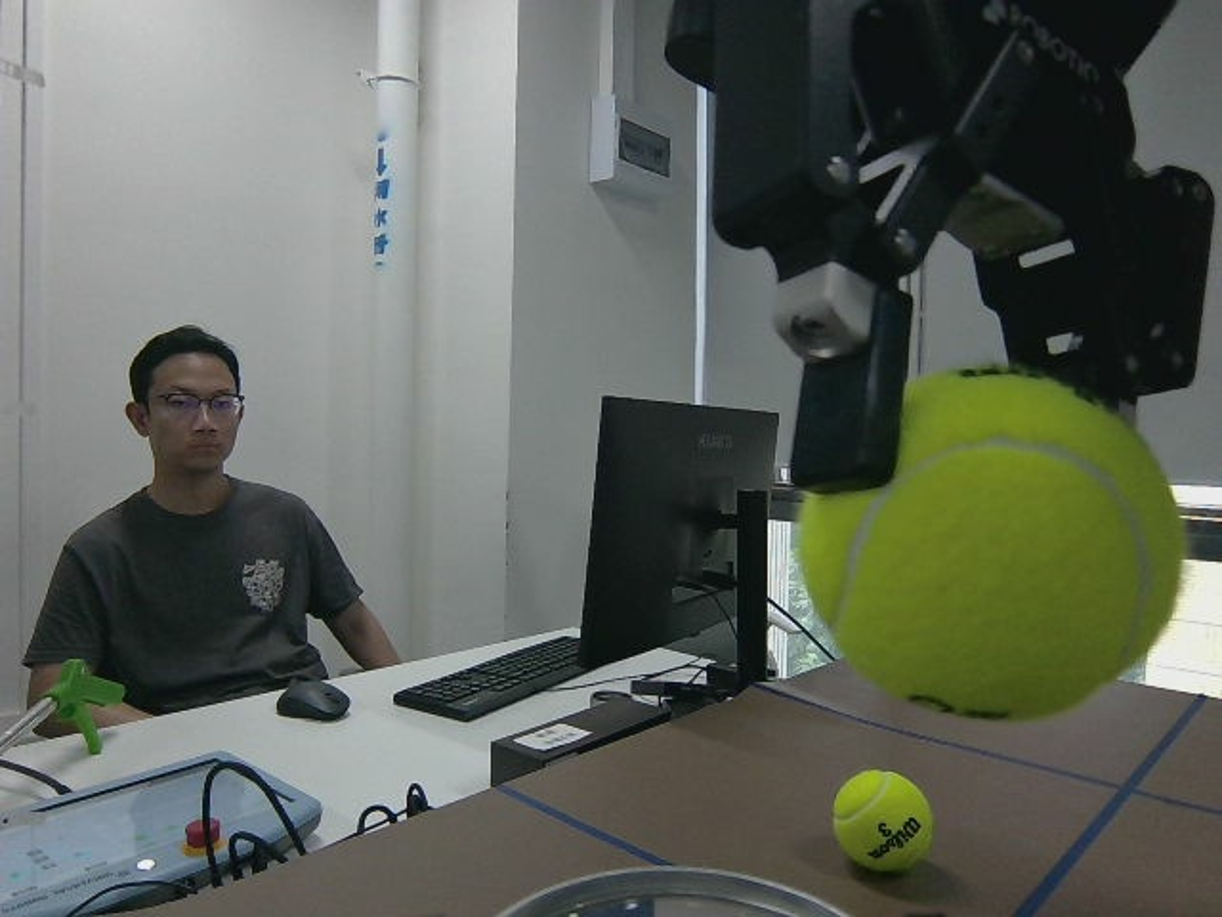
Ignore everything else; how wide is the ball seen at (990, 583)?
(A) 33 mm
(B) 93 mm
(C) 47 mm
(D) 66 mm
D
